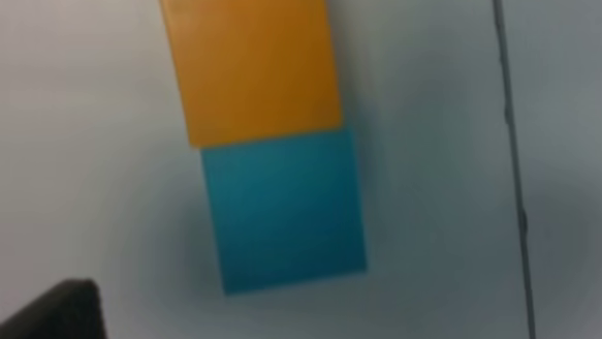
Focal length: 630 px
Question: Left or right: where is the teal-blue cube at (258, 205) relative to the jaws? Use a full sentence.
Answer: Aligning the TCP with the teal-blue cube at (258, 205) requires a shift to the left.

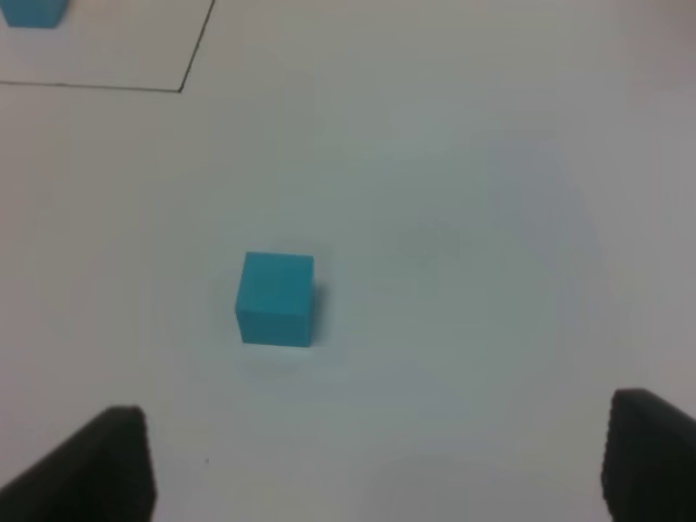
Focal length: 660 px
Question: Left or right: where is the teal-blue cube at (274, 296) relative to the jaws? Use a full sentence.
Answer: Aligning the TCP with the teal-blue cube at (274, 296) requires a shift to the left.

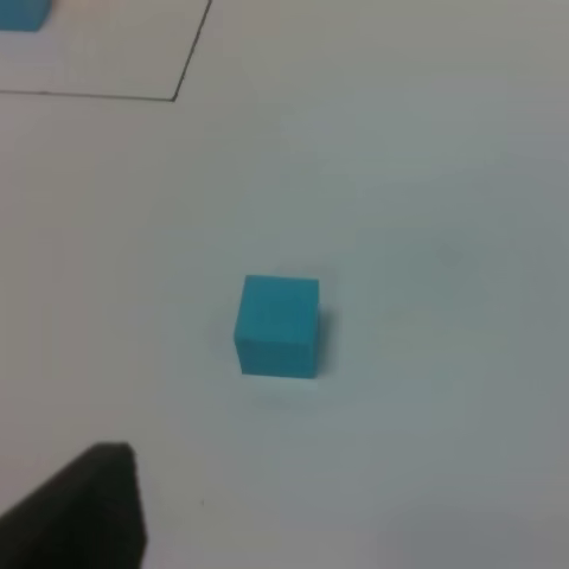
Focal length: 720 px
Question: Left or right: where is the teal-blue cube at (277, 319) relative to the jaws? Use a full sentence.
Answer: Aligning the TCP with the teal-blue cube at (277, 319) requires a shift to the left.

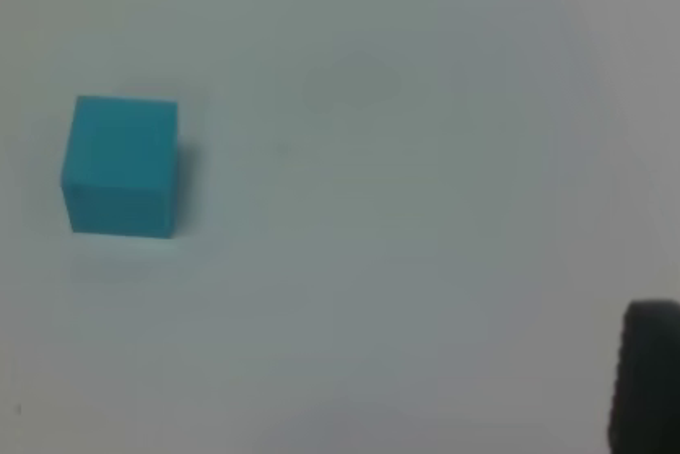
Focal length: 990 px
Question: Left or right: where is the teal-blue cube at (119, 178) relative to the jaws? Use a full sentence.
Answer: Aligning the TCP with the teal-blue cube at (119, 178) requires a shift to the left.

